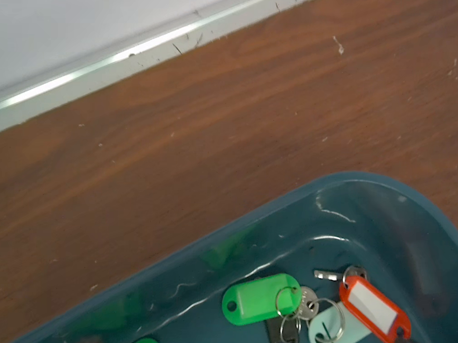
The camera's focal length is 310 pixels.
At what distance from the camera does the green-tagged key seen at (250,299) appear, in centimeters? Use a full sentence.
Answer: In camera coordinates, the green-tagged key seen at (250,299) has a depth of 18.5 centimeters.
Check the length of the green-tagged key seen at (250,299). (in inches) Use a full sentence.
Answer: In the real world, the longest dimension of the green-tagged key seen at (250,299) is about 1.9 inches.
